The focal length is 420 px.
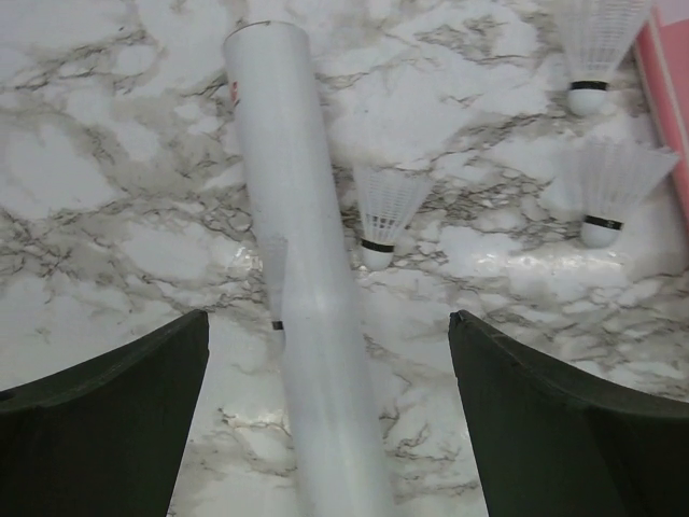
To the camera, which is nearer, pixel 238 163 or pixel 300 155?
pixel 300 155

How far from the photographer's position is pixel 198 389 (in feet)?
0.443

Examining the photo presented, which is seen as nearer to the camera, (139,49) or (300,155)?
(300,155)

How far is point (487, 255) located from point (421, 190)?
2.97 inches

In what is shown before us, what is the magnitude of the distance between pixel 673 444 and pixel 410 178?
1.019 ft

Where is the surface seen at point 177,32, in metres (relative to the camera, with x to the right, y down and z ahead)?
(-0.148, -0.202, 0.364)

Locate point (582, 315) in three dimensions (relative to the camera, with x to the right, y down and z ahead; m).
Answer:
(0.188, 0.041, 0.335)

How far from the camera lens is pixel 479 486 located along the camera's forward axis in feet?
1.100

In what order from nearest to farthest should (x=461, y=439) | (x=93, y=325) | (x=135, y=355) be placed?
(x=135, y=355)
(x=461, y=439)
(x=93, y=325)

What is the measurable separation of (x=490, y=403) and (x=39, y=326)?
39.7 cm

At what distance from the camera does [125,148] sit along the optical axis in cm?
36.3

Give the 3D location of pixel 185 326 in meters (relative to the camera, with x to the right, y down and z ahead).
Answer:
(-0.048, 0.019, 0.126)

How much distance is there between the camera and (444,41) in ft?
1.147

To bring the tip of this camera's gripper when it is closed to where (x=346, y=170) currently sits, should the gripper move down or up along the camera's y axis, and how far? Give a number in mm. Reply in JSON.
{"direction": "up", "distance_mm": 96}

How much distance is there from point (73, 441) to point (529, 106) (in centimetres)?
37.0

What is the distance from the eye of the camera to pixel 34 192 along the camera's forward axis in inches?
14.43

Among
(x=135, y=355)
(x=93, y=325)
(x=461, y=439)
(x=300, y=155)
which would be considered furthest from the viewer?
(x=93, y=325)

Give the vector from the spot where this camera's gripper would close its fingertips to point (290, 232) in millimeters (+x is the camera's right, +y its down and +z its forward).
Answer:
(-32, -40, 136)

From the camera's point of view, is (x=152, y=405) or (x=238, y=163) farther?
(x=238, y=163)

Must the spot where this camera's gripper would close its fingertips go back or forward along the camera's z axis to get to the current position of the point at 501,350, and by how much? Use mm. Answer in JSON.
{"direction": "back", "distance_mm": 46}

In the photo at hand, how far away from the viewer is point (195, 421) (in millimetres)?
351

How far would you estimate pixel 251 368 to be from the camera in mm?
350

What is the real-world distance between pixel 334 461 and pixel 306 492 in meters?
0.036

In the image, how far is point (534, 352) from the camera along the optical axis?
0.104 m

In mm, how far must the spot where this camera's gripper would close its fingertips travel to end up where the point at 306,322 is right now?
139

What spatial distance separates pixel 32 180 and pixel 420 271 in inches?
13.65

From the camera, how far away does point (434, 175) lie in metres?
0.346
